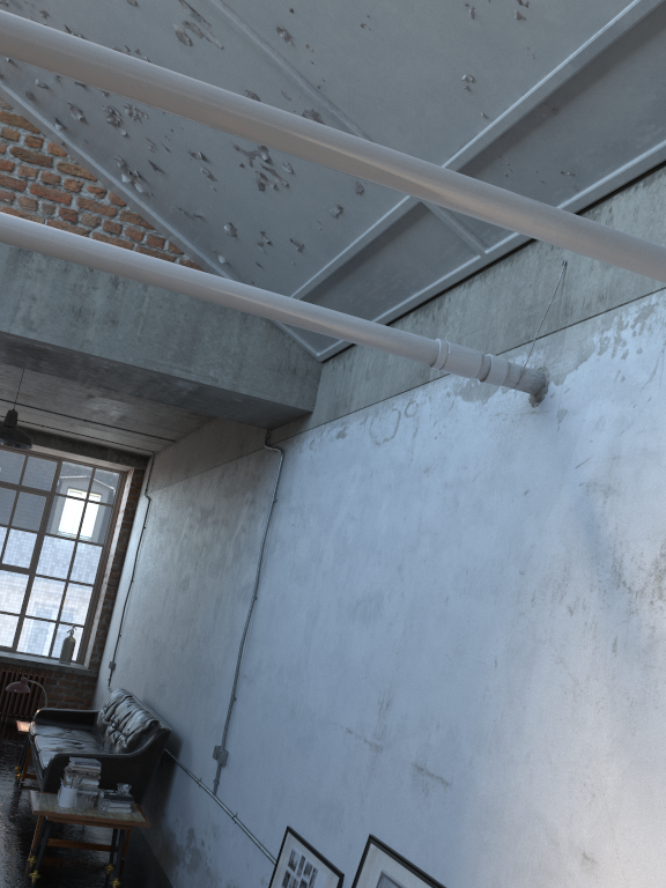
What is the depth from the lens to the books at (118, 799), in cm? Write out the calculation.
Edge pixels: (99, 797), (133, 799)
True span across the line of sight: about 25.6 cm
Span in pixels = sqrt((133 - 99)^2 + (799 - 797)^2) = 34 px
Focal length: about 1030 px
Distance from the camera = focal length * true span / span in pixels = 1030 * 25.6 / 34 = 775.5 cm
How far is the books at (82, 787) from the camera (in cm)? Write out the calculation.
Edge pixels: (61, 787), (98, 787)
True span across the line of sight: about 27.7 cm
Span in pixels = 98 - 61 = 37 px
Distance from the camera = focal length * true span / span in pixels = 1030 * 27.7 / 37 = 771.1 cm
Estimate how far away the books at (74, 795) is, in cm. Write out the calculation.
Edge pixels: (57, 795), (98, 795)
True span across the line of sight: about 29.6 cm
Span in pixels = 98 - 57 = 41 px
Distance from the camera = focal length * true span / span in pixels = 1030 * 29.6 / 41 = 743.6 cm
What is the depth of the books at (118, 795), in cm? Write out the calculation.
Edge pixels: (98, 796), (132, 797)
True span across the line of sight: about 24.9 cm
Span in pixels = sqrt((132 - 98)^2 + (797 - 796)^2) = 34 px
Distance from the camera = focal length * true span / span in pixels = 1030 * 24.9 / 34 = 754.3 cm
